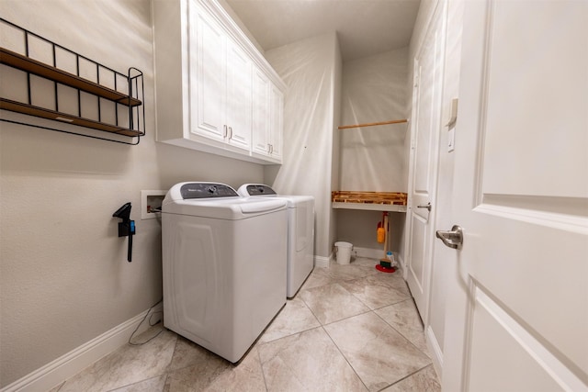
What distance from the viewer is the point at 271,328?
4.47 ft

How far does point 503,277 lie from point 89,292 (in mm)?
1662

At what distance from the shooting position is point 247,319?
1134 millimetres

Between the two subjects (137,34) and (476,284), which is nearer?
(476,284)

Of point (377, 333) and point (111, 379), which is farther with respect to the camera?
point (377, 333)

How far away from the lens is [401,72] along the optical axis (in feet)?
8.53

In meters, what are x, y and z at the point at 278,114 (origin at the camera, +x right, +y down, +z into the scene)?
(-0.18, -0.97, 2.38)

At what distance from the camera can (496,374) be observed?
0.39 meters

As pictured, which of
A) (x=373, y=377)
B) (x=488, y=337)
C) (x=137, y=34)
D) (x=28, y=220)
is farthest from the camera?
(x=137, y=34)

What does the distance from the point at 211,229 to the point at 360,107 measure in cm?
263

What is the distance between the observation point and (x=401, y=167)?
2.64m

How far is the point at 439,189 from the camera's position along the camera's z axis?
1.17 meters

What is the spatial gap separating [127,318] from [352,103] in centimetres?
321

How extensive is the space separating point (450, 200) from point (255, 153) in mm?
1555

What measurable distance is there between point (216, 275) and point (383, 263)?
6.57 feet

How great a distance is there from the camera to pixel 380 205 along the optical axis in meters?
2.30

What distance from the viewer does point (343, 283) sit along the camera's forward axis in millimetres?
2018

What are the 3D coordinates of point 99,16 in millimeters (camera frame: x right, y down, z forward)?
(-1024, -949, 1062)

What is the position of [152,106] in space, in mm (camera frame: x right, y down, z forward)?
(-916, -579, 1311)

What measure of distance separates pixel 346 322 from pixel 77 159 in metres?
1.87

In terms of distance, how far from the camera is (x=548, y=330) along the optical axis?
289 millimetres

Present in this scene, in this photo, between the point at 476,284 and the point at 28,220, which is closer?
the point at 476,284

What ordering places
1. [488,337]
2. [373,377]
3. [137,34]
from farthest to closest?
[137,34]
[373,377]
[488,337]
